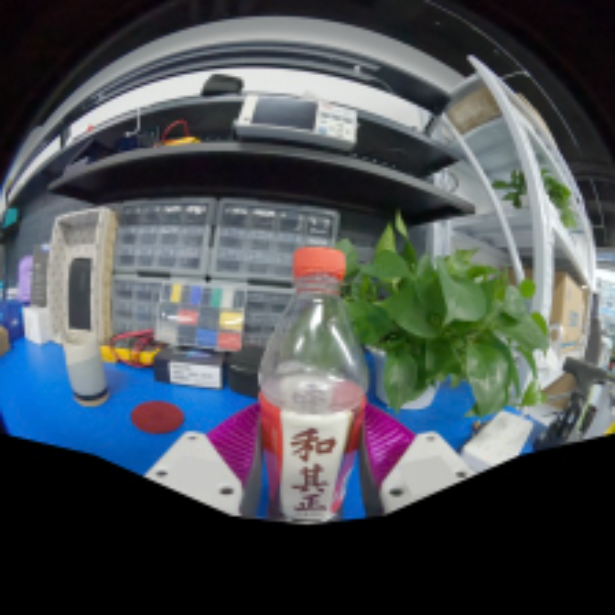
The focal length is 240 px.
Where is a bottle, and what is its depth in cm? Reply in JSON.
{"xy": [311, 374], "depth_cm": 9.4}
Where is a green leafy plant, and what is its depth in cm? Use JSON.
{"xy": [437, 319], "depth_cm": 25.2}
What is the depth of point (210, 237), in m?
0.49
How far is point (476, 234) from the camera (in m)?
0.74
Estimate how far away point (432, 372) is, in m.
0.25
